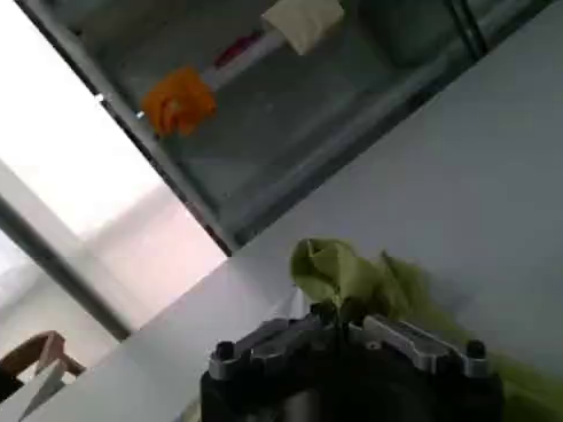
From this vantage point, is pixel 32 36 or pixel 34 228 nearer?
pixel 32 36

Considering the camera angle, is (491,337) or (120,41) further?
(120,41)

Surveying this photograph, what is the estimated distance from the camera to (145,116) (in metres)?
1.08

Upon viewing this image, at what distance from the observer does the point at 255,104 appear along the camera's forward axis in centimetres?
146.5

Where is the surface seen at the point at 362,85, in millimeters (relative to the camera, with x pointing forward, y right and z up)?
(1529, 335, 514)

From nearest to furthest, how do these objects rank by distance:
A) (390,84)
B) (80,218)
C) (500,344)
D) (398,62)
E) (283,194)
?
(500,344), (283,194), (390,84), (398,62), (80,218)

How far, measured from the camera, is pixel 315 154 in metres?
1.18

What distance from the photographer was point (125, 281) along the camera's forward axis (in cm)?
173.5

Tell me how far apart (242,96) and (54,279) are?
1103 mm

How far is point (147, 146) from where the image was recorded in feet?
3.26

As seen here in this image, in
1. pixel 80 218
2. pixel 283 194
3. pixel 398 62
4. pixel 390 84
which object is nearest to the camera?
pixel 283 194

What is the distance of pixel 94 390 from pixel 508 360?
524 millimetres

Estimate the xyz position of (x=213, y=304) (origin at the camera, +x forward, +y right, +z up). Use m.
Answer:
(0.495, -0.086, -0.120)

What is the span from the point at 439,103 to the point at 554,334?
19.58 inches

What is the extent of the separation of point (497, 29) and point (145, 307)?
1792 millimetres

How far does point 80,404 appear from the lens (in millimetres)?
503

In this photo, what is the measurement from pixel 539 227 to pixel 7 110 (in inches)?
71.80

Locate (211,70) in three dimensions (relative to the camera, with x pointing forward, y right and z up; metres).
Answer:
(1.234, -0.220, 0.448)

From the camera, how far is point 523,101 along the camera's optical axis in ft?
1.31

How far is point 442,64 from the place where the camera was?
119.9 cm

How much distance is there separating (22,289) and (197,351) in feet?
5.38

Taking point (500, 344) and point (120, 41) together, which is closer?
point (500, 344)

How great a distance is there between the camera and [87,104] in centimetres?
156.0
